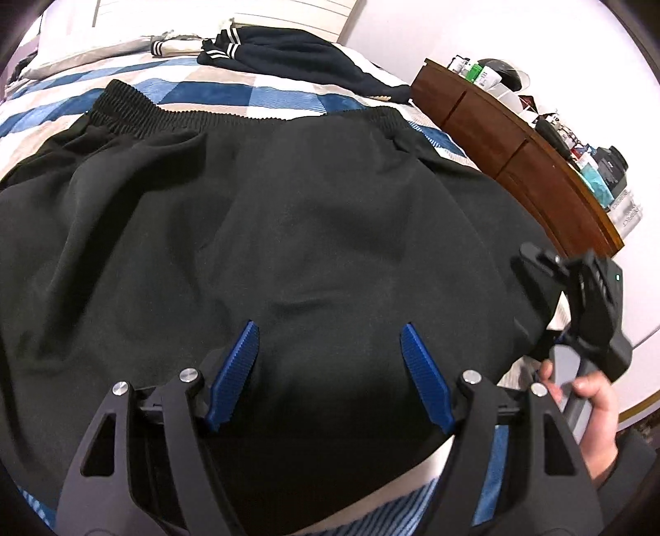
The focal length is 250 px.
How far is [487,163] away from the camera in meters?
0.782

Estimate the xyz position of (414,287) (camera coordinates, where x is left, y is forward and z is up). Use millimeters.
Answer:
(-53, 147, -13)

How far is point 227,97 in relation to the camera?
344 millimetres

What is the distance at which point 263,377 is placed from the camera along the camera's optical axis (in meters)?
0.100

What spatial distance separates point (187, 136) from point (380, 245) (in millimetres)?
179

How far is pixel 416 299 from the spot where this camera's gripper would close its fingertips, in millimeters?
56

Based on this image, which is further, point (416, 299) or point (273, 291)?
point (416, 299)

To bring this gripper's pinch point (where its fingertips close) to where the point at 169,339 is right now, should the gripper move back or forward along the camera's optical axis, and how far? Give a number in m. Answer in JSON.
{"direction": "back", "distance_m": 0.037}

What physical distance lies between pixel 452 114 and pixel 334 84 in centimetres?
67.4

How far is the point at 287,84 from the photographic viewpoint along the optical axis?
0.469m

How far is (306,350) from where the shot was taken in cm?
10.9

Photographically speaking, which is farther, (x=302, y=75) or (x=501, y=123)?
(x=501, y=123)

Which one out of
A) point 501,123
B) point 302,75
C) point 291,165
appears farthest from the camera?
point 501,123

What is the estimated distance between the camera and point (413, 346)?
0.095 m

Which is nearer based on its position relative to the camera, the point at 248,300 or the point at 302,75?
the point at 248,300

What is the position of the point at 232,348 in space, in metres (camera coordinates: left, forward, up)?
(0.036, 0.087, -0.031)

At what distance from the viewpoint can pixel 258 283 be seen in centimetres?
12.3

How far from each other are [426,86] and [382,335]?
139.8 cm

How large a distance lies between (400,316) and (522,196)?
874mm

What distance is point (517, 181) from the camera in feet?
2.218

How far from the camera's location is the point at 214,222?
0.143 metres

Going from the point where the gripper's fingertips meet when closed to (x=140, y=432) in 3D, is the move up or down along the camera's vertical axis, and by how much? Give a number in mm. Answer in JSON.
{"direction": "down", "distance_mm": 17}

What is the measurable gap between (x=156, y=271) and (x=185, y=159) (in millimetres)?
94

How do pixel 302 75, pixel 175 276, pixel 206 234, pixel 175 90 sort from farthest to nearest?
pixel 302 75 → pixel 175 90 → pixel 206 234 → pixel 175 276

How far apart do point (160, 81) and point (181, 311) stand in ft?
1.786

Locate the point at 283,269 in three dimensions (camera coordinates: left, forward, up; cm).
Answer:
(2.3, 12.8, -0.1)

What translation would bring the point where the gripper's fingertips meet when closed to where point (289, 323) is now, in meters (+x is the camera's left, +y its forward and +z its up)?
(0.018, -0.015, 0.008)
